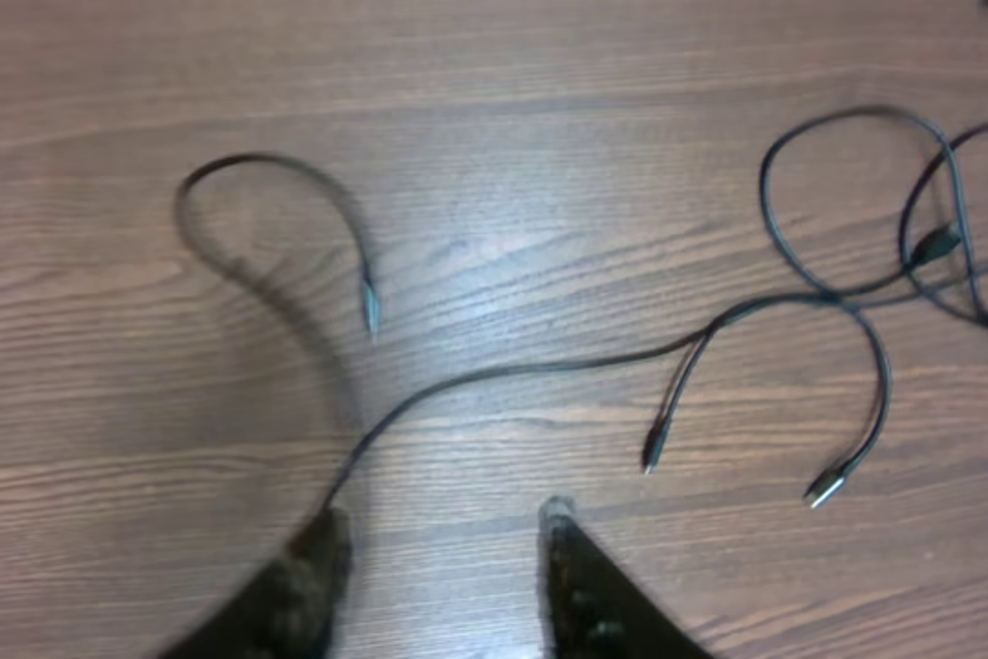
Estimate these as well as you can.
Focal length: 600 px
1. do i go right to grab the small plug at (826, 484)? (yes/no)
Yes
2. How far must you still advance to be level with the small plug at (826, 484), in millimetres?
266 mm
